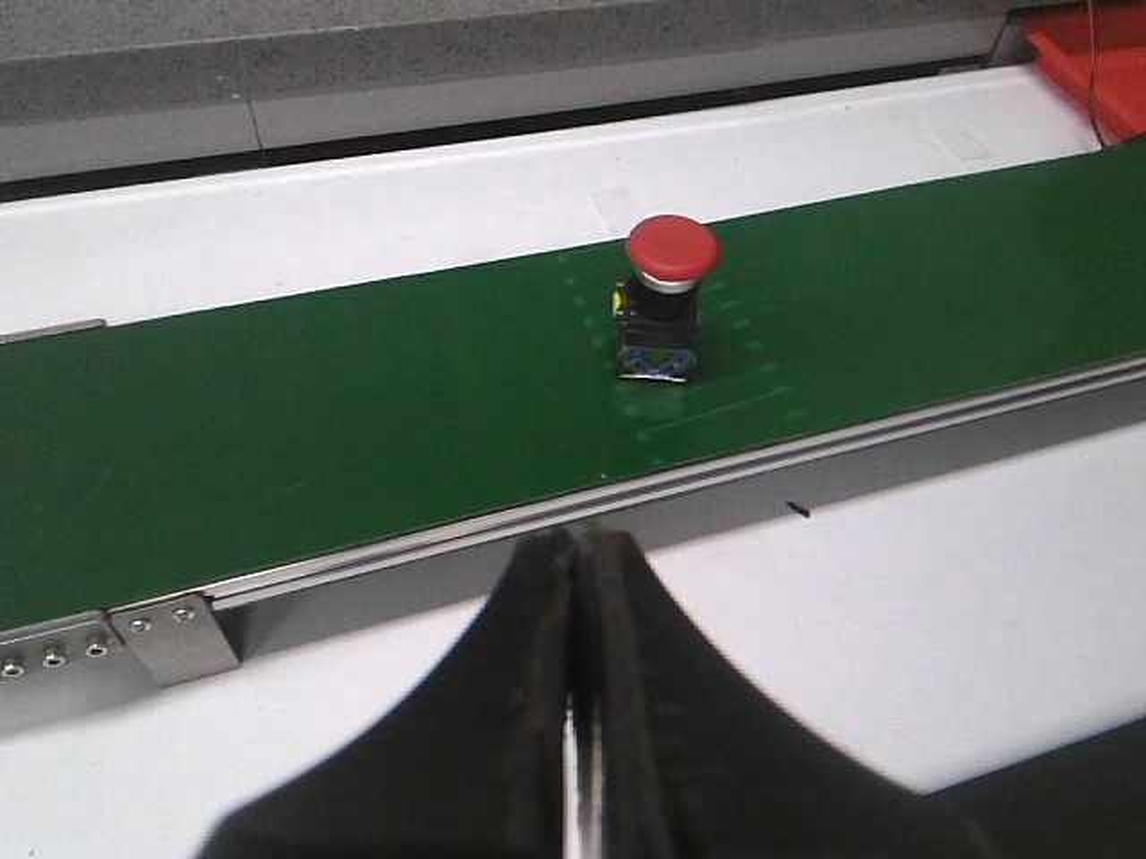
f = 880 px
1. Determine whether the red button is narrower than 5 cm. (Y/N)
Y
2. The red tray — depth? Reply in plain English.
72.0 cm.
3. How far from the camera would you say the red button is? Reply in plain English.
It's about 36.4 cm away.
